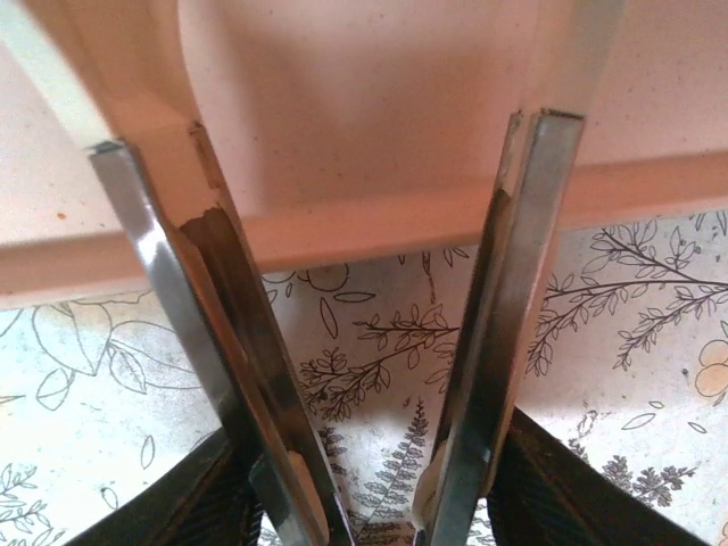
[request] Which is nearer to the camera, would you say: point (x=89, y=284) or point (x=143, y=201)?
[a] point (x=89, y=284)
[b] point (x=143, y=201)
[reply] b
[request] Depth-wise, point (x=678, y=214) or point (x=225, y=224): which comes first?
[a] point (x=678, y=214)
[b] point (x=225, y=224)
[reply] b
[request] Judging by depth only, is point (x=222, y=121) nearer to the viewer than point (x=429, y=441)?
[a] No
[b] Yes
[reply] b
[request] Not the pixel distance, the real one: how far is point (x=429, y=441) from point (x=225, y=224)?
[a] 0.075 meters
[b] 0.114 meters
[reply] a
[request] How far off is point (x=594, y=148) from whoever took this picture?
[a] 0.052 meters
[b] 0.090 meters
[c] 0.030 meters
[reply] b
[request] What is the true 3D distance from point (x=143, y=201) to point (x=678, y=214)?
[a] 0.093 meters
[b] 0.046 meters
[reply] a
